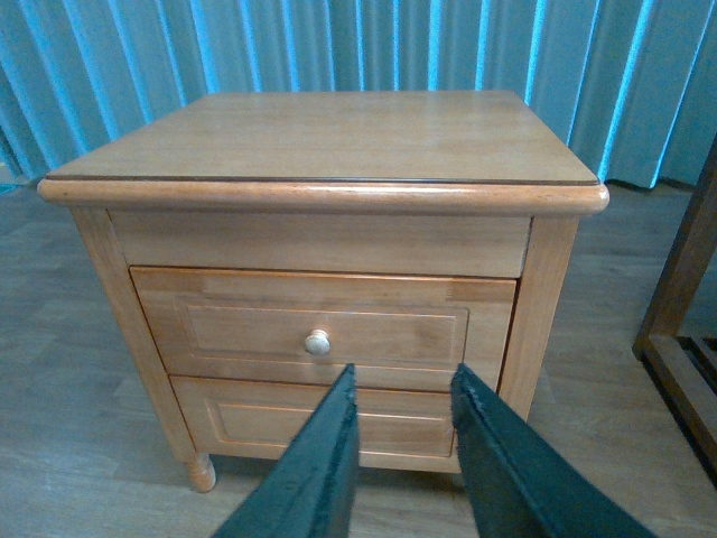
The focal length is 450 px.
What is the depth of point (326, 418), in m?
0.080
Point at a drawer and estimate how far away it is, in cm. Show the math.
Location: (220, 324)
Opposite edges: (150, 324), (504, 336)
Size in the image = √((504 − 150)² + (336 − 324)²) = 354 px
True size ≈ 36.4 cm
Depth = focal length × true size / size in the image = 450 × 36.4 / 354 = 46.3 cm
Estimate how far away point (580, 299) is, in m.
1.013
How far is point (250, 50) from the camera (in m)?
1.457
